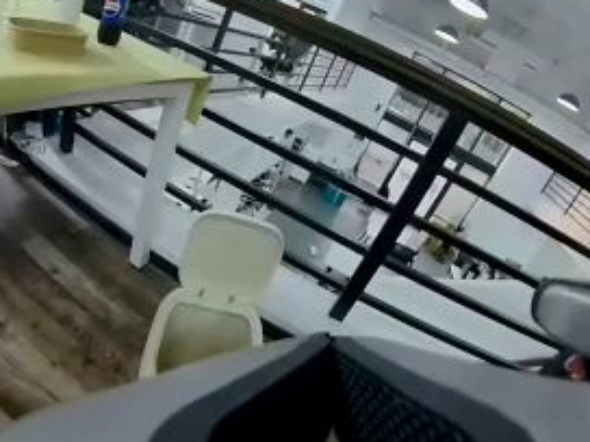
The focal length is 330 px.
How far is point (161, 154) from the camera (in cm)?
93.6
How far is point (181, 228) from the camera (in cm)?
128.6
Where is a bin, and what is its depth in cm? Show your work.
Position in the image: (191, 328)
Edge pixels: (171, 290), (258, 312)
Size in pixels = sqrt((258 - 171)^2 + (312 - 290)^2) = 90 px
Physical size ≈ 19.5 cm
Depth = focal length * physical size / size in pixels = 330 * 19.5 / 90 = 71.5 cm
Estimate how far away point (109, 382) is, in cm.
72.4
